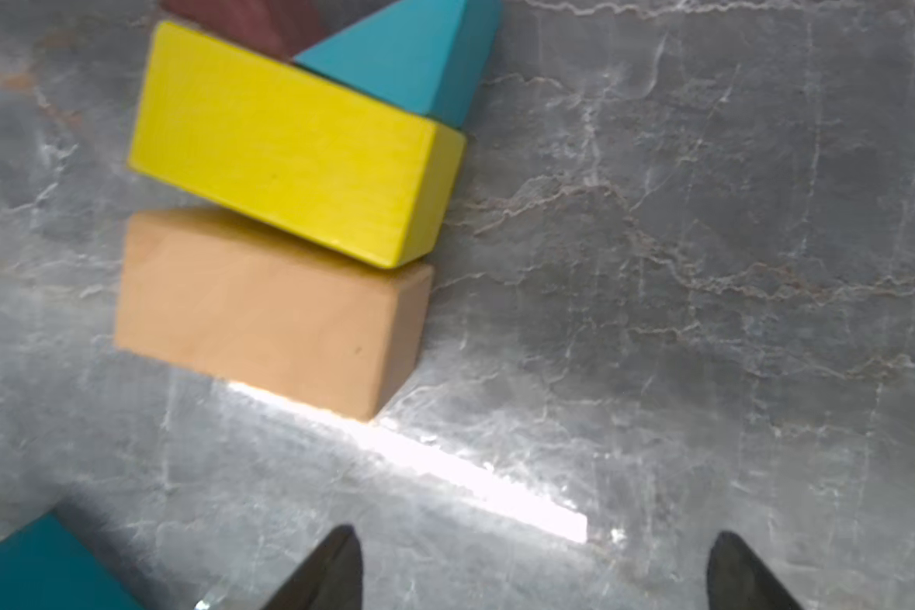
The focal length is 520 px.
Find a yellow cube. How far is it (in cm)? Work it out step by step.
Position in the image: (261, 136)
Opposite edges: (262, 220), (318, 77)
Span in pixels = √((318 - 262)² + (220 - 77)²) = 154 px
True span ≈ 2.9 cm
Depth = focal length · true span / span in pixels = 520 · 2.9 / 154 = 9.8 cm
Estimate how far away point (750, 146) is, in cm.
12.6
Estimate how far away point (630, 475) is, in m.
0.139
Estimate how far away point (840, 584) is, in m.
0.138
